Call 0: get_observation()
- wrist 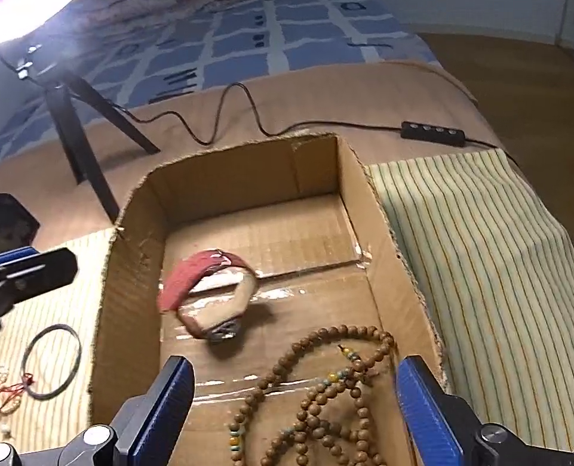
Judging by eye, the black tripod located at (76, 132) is 305 mm from the camera.
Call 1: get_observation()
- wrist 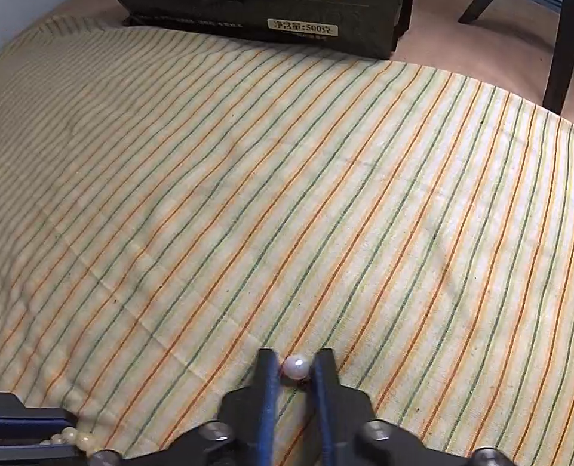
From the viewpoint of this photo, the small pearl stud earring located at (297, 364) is 113 mm away.
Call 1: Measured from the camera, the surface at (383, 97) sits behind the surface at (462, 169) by 27 mm.
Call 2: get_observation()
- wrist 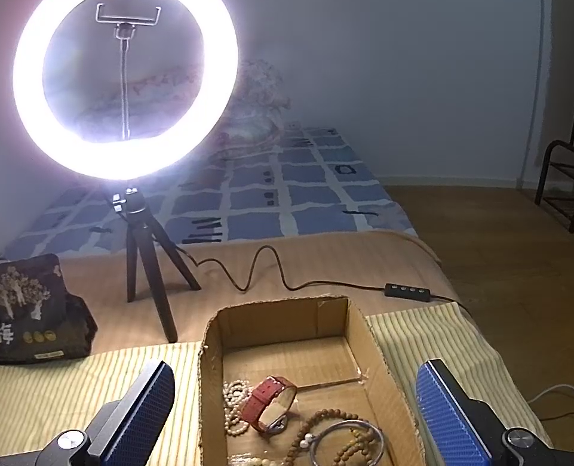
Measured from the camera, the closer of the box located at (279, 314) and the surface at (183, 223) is the box located at (279, 314).
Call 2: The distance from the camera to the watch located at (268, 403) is 298 mm.
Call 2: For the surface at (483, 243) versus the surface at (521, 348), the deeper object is the surface at (483, 243).
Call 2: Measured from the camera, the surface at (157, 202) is 899 mm away.
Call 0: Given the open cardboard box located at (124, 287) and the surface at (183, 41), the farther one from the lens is the surface at (183, 41).
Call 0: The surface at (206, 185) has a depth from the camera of 293 mm.
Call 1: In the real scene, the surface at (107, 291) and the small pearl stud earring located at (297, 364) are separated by 83 mm, point to point.
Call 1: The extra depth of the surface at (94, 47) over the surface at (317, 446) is 142 mm.
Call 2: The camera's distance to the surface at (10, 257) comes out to 689 mm.
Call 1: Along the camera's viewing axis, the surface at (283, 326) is 125 mm out.
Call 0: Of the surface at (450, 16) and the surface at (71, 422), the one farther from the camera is the surface at (450, 16).
